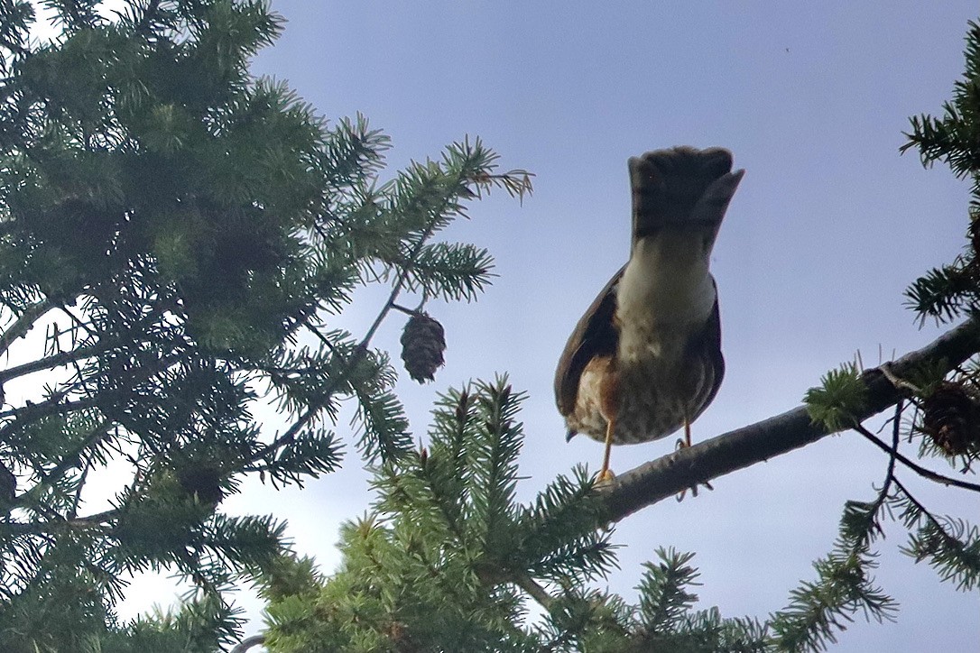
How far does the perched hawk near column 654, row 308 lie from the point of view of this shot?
Approx. 1.07 m
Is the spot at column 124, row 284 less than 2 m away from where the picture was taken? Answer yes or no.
Yes
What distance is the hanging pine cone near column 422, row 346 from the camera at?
Approx. 1.15 m
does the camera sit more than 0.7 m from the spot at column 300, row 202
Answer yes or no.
Yes
